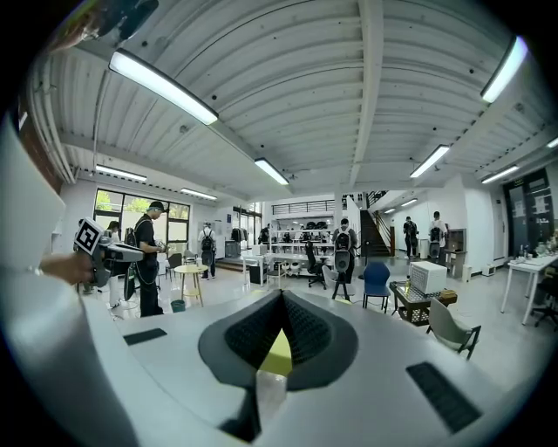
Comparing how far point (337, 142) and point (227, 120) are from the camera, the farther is point (337, 142).
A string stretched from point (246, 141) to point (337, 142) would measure 172 centimeters.
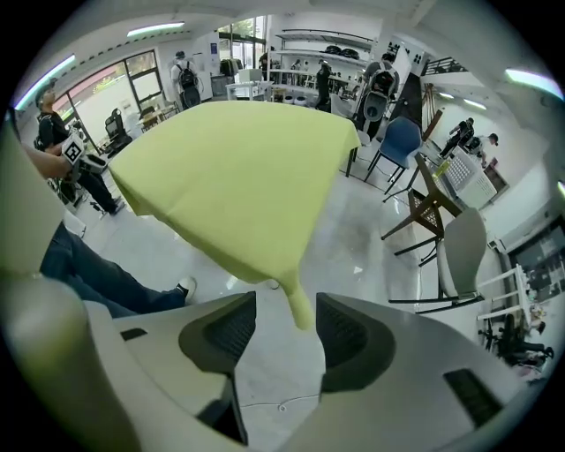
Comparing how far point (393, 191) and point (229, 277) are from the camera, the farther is point (393, 191).
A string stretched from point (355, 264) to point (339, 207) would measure 60 centimeters.
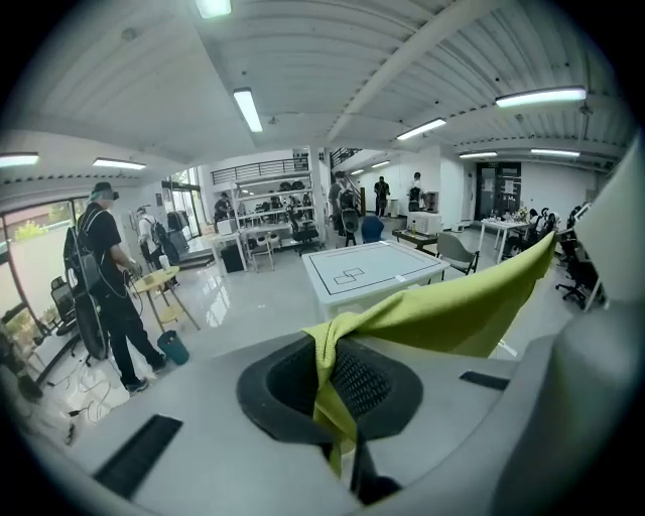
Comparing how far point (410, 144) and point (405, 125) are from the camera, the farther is point (410, 144).
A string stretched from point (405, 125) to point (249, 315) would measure 503 centimeters.
